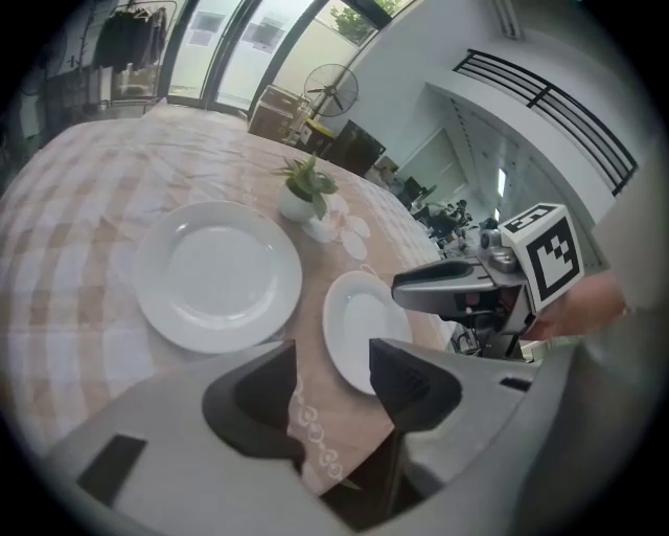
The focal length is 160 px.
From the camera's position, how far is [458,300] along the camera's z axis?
0.389ft

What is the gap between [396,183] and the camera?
3103mm

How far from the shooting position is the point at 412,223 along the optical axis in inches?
24.20

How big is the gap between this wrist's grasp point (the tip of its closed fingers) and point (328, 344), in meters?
0.04

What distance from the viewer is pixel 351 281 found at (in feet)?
0.67

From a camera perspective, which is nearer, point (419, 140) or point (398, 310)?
point (398, 310)

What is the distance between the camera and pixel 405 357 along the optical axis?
0.07 meters

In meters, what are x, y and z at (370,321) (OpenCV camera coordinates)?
(0.053, 0.079, 0.196)

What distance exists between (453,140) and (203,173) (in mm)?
5195

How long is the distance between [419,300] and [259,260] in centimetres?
16.9

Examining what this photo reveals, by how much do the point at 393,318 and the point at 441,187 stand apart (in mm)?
6042

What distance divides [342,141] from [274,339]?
8.807ft

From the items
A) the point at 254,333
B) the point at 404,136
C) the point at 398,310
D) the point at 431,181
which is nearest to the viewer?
the point at 254,333

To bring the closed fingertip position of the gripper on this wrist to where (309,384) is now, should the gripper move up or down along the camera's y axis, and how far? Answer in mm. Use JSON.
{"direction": "down", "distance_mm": 57}

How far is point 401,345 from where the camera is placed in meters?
0.07

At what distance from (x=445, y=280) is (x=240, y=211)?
23.5 centimetres

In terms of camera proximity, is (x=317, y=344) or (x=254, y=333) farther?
(x=317, y=344)

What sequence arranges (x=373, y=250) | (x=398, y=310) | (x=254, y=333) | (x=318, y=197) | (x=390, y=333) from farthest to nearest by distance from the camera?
1. (x=373, y=250)
2. (x=398, y=310)
3. (x=390, y=333)
4. (x=318, y=197)
5. (x=254, y=333)

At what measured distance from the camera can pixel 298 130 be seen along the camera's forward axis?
179.6 cm

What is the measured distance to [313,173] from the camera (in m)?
0.15

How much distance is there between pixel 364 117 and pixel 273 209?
3.17 meters

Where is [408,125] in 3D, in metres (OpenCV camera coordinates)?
(1.560, -2.752, 2.341)

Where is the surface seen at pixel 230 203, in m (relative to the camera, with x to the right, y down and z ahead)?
(-0.114, -0.067, 0.155)

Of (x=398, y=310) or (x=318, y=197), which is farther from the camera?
(x=398, y=310)

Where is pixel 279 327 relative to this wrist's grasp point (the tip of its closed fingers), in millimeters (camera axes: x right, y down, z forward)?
(-51, 2, 15)

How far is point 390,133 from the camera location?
2.47m

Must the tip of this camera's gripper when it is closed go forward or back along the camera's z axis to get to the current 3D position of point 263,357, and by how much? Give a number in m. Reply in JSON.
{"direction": "back", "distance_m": 0.045}
